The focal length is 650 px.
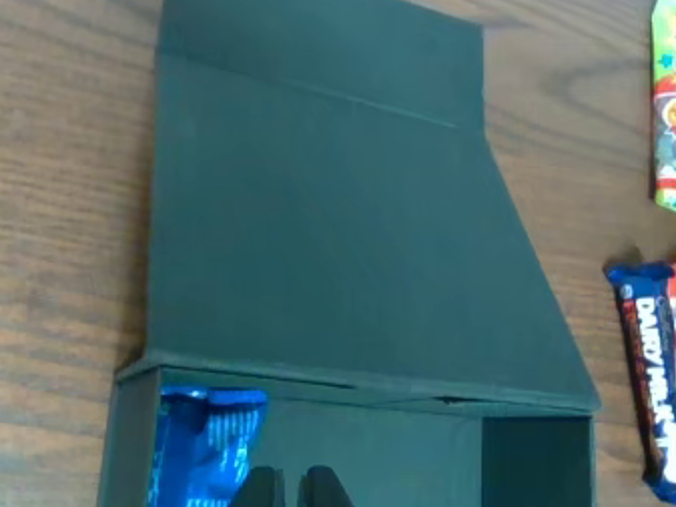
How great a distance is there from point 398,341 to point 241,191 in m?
0.09

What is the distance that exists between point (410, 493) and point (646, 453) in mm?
172

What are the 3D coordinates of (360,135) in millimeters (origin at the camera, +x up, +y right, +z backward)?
(62, 11, -346)

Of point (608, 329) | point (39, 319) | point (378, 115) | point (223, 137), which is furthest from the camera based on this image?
point (608, 329)

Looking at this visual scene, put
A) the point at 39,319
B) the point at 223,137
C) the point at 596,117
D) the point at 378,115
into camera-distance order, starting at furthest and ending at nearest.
the point at 596,117 → the point at 378,115 → the point at 223,137 → the point at 39,319

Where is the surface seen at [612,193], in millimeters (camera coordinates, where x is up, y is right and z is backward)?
(40, 182, -449)

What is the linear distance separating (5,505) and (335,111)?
24.5 centimetres

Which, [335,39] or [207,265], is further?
[335,39]

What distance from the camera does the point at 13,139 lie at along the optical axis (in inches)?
11.18

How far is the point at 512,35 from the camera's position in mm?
441

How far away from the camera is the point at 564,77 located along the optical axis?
1.491 ft

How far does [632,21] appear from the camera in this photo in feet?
1.64

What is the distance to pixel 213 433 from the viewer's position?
25.6cm

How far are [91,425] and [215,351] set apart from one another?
3.63 inches

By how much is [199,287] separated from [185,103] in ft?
0.35

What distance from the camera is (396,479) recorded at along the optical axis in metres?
0.33

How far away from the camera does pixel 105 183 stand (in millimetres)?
298

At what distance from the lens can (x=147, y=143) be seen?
1.024 feet

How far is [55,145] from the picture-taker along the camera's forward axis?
292mm

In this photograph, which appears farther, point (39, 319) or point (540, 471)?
point (540, 471)

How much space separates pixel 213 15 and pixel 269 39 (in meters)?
0.03

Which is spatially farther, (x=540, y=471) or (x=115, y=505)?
(x=540, y=471)

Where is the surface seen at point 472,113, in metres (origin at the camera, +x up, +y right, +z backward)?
(0.086, 0.081, -0.408)
